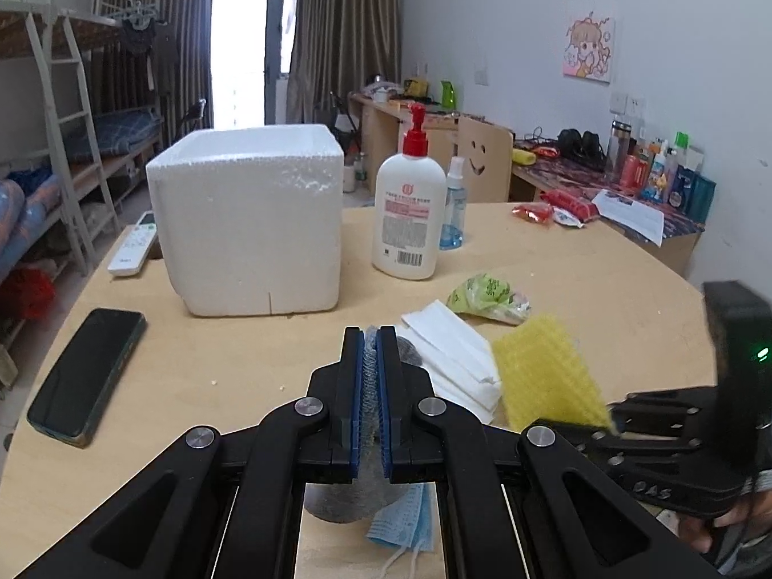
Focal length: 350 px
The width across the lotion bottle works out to 0.08m.
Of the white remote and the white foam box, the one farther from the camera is the white remote.
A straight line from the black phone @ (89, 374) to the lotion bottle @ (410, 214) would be 0.36m long.
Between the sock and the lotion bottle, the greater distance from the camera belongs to the lotion bottle.
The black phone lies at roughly 0.22m from the camera.
